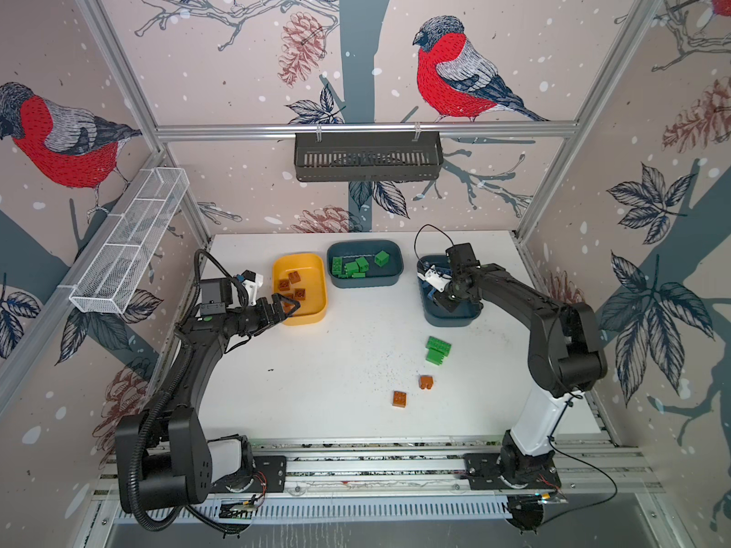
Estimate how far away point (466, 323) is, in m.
1.008
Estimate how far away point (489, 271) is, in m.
0.707
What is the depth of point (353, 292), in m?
1.077
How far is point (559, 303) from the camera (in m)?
0.549
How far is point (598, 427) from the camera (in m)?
0.813
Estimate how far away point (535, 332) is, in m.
0.529
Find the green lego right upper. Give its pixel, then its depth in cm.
(437, 345), 94.2 cm
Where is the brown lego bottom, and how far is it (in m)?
(399, 398), 0.840 m
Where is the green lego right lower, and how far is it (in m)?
(434, 356), 0.926 m
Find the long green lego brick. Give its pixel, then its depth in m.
(337, 261), 1.144 m
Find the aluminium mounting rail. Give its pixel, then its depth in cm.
(381, 469), 76.1 cm
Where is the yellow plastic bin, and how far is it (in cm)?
(301, 277), 110.9 cm
